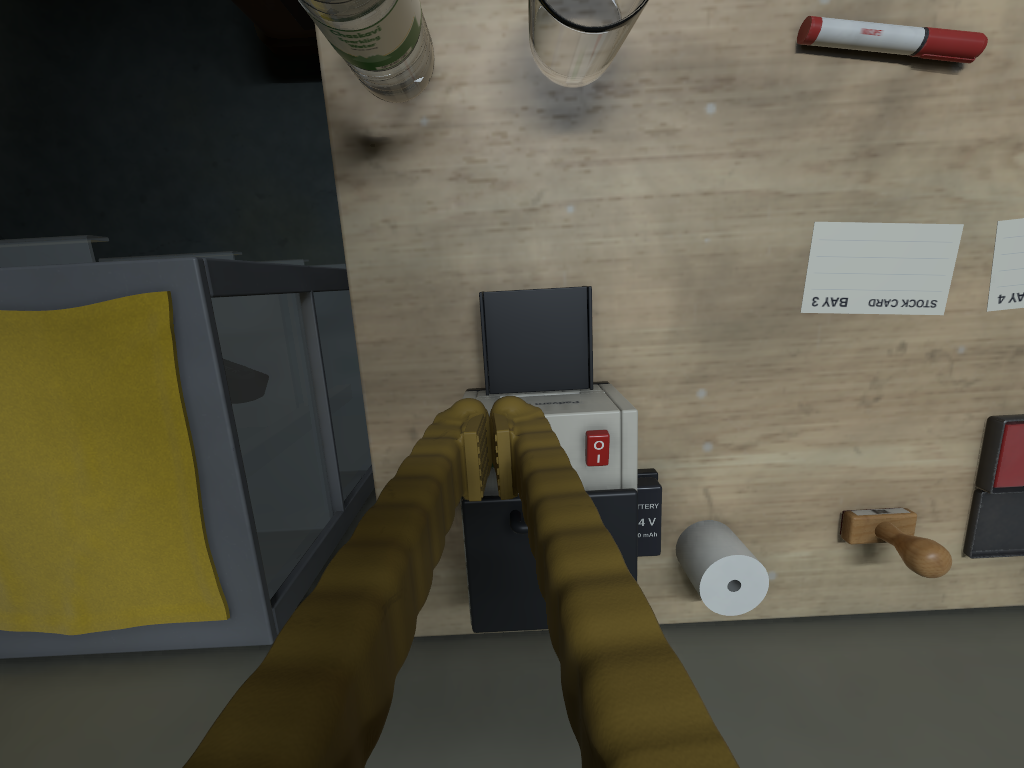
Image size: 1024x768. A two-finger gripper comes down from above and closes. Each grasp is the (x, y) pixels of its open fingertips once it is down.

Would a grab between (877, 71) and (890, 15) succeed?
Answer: Yes

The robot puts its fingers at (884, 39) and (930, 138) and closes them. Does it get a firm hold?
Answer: No

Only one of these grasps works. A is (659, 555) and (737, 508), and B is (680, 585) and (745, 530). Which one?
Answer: B

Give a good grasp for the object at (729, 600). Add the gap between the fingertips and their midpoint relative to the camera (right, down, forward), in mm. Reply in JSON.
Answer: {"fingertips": [[681, 588], [755, 539]], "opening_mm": 82, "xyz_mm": [192, 167, 423]}

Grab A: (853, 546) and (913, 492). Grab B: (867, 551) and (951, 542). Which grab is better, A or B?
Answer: B

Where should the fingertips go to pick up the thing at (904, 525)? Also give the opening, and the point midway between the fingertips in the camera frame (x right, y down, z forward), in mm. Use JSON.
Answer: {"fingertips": [[871, 552], [947, 538]], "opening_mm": 66, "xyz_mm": [348, 141, 399]}

